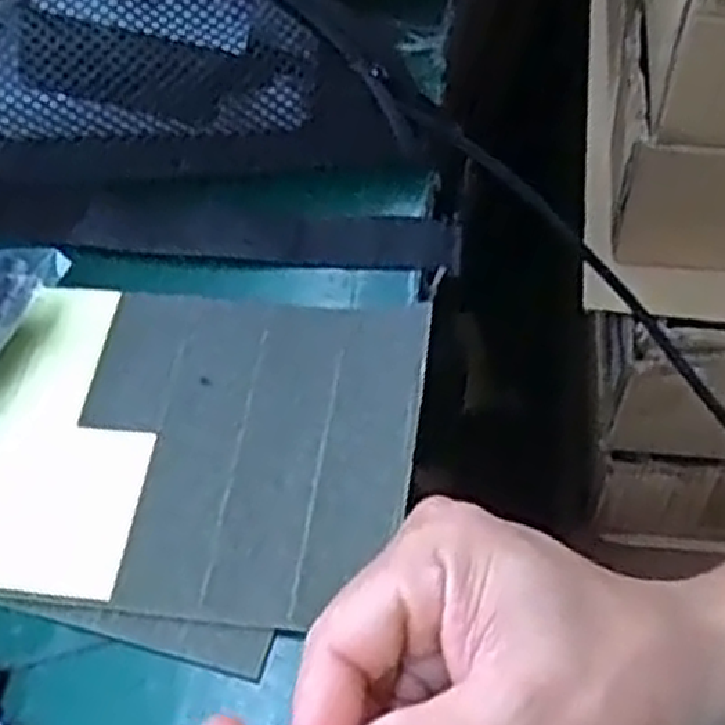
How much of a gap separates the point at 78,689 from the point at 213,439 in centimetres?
9.2

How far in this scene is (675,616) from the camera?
27.4 cm

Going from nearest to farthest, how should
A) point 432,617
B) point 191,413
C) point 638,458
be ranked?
1. point 432,617
2. point 191,413
3. point 638,458

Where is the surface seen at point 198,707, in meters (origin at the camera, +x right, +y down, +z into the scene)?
(-0.051, 0.107, 0.350)

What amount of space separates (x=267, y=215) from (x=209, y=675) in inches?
7.11

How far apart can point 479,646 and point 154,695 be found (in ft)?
0.433

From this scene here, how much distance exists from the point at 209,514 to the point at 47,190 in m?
0.157

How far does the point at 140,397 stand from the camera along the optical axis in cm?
40.3

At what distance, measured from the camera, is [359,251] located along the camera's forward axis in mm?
437

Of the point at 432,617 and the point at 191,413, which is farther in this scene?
the point at 191,413

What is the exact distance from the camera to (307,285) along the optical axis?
1.407ft

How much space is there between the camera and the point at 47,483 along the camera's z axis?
39.0 centimetres

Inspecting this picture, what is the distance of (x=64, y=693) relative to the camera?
356mm

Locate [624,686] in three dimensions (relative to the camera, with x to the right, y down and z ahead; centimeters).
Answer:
(6.1, 7.5, 25.8)

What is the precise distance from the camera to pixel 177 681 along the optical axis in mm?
353

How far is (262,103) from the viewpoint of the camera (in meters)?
0.425

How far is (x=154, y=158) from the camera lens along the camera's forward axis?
17.08 inches

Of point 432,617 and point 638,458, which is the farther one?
point 638,458

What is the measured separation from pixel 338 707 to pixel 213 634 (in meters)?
0.103

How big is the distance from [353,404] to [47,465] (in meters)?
0.110

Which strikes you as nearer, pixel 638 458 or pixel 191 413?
pixel 191 413

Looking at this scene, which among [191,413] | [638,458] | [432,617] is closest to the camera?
[432,617]

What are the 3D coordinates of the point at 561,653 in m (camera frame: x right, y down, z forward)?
(0.046, 0.067, 0.257)
